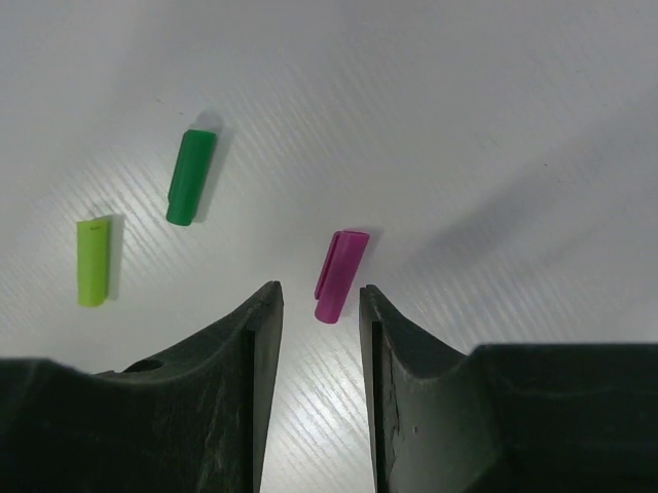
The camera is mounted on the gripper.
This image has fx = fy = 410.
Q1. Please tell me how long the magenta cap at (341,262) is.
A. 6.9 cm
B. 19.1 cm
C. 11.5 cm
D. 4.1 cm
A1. D

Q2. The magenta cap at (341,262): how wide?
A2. 1.4 cm

